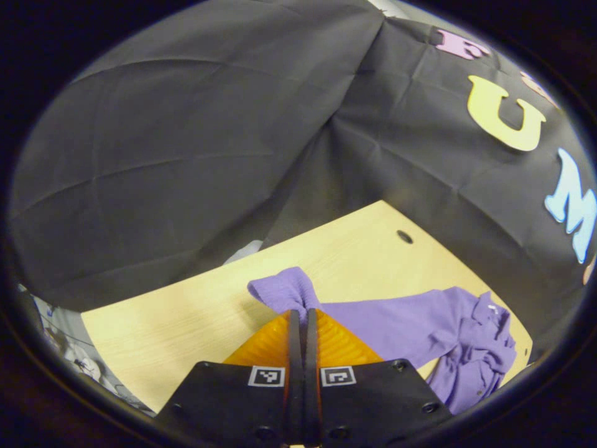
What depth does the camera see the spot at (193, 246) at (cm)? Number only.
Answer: 81.9
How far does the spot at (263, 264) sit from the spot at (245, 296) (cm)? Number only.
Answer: 6.4
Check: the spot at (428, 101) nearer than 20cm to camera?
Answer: no
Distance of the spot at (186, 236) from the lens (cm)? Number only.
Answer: 76.3
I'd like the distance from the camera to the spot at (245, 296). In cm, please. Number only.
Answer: 21.8
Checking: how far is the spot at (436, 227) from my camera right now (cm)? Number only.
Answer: 59.9
